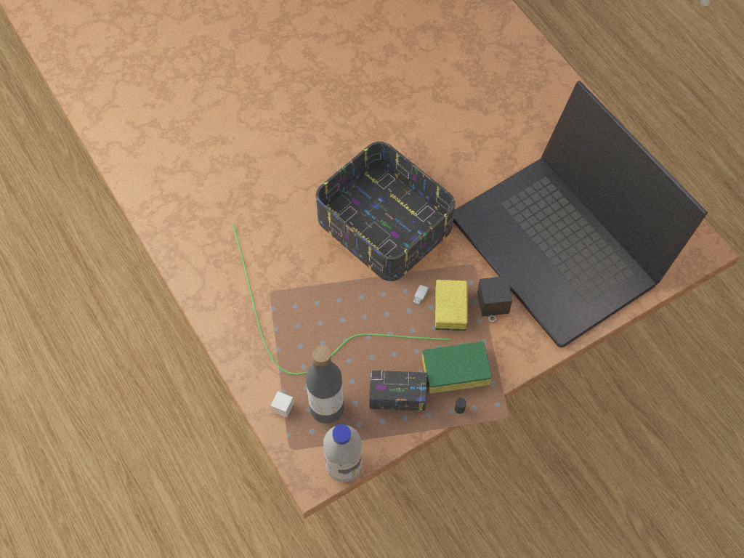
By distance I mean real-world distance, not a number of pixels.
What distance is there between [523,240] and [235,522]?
985 millimetres

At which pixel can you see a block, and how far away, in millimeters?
[282,404], 1933 millimeters

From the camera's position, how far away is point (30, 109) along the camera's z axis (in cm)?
311.7

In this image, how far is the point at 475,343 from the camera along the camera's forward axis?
6.506ft

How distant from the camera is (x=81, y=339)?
9.118 ft

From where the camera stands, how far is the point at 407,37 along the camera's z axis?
2360 mm

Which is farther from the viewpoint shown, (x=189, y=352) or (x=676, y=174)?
(x=676, y=174)

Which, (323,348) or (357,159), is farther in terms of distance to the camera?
(357,159)

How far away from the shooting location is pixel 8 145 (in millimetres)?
3059

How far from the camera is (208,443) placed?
2649 millimetres

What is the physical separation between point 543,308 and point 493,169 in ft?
1.06

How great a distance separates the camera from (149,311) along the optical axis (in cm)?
281.6

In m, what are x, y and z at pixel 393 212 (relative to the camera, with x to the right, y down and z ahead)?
(0.042, -0.129, 2.149)

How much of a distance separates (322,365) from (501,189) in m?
0.61

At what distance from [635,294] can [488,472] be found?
2.414 feet

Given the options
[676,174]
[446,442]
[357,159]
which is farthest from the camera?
[676,174]

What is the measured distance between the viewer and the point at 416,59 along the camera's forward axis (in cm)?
233.2

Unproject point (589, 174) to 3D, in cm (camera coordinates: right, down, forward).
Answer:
(41.2, -19.9, 209.9)
